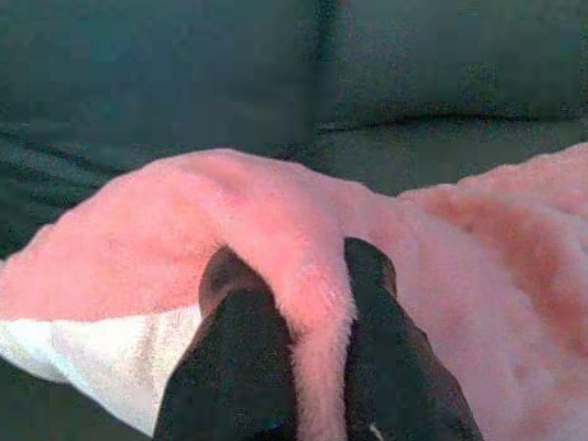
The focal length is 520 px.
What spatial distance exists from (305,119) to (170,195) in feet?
2.263

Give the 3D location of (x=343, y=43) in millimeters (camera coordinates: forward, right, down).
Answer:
(750, 69, -248)

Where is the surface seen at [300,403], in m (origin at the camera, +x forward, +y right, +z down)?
(0.061, 0.001, 0.022)

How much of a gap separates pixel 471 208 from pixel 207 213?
103 mm

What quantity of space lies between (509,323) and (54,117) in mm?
596

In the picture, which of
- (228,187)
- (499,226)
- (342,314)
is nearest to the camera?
(342,314)

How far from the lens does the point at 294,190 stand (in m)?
0.094

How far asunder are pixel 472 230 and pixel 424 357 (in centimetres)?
10.9

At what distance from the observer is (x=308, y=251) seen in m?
0.074

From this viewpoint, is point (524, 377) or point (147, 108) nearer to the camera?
point (524, 377)

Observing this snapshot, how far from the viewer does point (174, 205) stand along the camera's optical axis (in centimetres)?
11.4

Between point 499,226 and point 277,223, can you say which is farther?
point 499,226

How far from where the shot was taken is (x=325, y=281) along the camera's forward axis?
6.9 cm

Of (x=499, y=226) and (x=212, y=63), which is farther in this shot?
(x=212, y=63)

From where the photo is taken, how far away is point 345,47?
752 mm

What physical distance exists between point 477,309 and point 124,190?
93 millimetres

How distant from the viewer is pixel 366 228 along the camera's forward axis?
125 mm

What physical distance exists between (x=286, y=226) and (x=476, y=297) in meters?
0.066

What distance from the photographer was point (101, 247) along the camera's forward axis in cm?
13.5

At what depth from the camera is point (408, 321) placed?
2.73 inches

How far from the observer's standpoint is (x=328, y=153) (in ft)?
2.648

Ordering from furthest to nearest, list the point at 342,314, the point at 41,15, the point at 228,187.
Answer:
1. the point at 41,15
2. the point at 228,187
3. the point at 342,314

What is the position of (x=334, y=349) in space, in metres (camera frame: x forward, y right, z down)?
(0.064, 0.005, 0.016)
